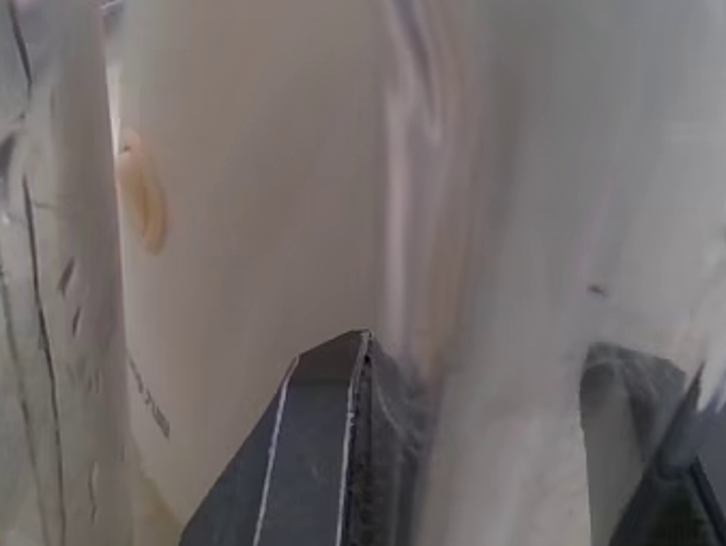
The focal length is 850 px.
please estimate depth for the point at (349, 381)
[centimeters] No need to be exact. 8 centimeters
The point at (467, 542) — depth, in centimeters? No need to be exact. 8 centimeters
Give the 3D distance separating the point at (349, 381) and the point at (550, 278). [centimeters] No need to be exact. 2 centimeters
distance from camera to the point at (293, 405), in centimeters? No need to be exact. 7 centimeters
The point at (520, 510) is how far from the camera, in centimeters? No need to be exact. 8 centimeters
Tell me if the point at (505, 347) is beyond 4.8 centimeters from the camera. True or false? true
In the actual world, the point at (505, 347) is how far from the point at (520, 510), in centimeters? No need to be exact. 2 centimeters
